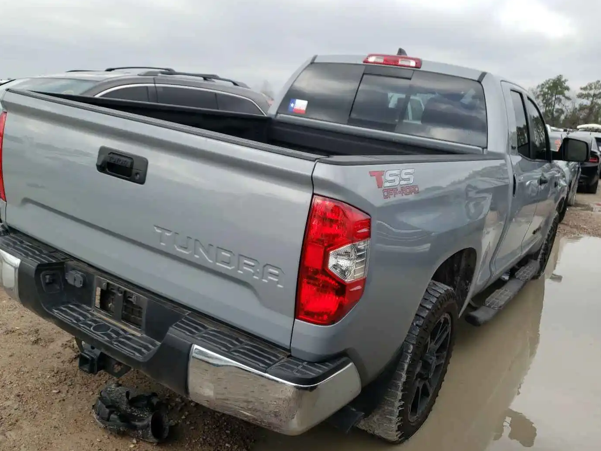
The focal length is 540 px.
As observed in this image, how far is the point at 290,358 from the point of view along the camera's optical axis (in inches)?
79.5

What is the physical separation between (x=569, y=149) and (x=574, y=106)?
69.4 m

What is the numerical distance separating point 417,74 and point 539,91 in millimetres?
70757

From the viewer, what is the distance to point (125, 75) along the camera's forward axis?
5.91 meters

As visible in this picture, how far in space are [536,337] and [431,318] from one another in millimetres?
2478

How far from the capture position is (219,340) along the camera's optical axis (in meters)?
2.06

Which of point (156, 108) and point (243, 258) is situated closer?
point (243, 258)

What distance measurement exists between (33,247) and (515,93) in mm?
3466

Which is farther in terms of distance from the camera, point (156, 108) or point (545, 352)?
point (545, 352)

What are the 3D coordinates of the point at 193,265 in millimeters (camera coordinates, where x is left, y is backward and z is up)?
(434, -2183, -163)

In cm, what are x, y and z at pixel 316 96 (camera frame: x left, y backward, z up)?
(-13, -420, 100)

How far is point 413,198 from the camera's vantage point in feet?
7.44

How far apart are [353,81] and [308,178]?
7.81 ft

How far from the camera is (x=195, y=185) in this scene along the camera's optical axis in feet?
6.91

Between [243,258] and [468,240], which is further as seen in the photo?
[468,240]

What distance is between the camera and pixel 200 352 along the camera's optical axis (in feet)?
6.58

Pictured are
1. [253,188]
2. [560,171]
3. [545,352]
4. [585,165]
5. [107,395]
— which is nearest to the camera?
[253,188]

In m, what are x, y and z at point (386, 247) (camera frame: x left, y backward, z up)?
(-0.33, -2.07, -0.09)

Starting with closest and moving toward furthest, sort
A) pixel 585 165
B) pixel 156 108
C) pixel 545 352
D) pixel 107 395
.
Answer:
pixel 107 395
pixel 156 108
pixel 545 352
pixel 585 165

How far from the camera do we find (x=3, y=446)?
8.46ft

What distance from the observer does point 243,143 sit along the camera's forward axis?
6.63ft

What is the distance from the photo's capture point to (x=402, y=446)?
297 cm

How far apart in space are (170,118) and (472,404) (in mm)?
2738
